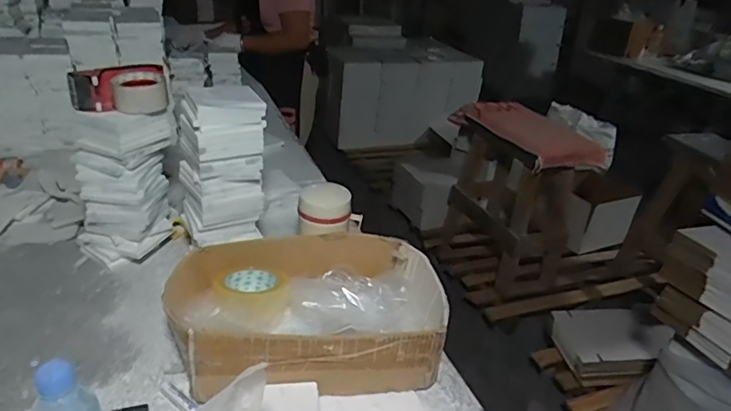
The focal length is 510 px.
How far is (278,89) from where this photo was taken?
6.376 ft

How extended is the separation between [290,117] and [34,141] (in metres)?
0.935

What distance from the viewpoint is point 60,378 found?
497 mm

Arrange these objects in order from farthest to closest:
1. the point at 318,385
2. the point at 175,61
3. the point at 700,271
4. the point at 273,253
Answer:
1. the point at 175,61
2. the point at 700,271
3. the point at 273,253
4. the point at 318,385

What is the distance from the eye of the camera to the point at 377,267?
2.749 feet

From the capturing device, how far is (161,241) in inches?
36.55

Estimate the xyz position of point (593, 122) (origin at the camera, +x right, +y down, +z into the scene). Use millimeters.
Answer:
(1140, -416, 2558)

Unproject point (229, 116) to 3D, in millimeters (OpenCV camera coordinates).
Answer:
(-194, -128, 730)

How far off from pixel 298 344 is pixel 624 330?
4.845 ft

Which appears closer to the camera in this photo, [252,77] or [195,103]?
[195,103]

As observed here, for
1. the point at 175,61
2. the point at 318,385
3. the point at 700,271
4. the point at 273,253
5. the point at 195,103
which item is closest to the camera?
the point at 318,385

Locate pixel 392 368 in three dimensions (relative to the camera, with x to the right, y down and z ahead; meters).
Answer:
(0.035, 0.211, 0.661)

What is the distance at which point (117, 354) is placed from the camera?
2.368 feet

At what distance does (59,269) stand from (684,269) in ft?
4.221

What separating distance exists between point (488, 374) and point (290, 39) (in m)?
1.430

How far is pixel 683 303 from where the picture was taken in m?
1.187

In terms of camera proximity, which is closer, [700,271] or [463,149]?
[700,271]

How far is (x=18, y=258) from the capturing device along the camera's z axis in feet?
2.851

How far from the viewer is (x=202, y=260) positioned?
76.3cm

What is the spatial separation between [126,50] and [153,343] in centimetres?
79.3

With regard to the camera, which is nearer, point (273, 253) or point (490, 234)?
point (273, 253)

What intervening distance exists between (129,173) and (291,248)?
288 mm

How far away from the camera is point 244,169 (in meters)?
0.784
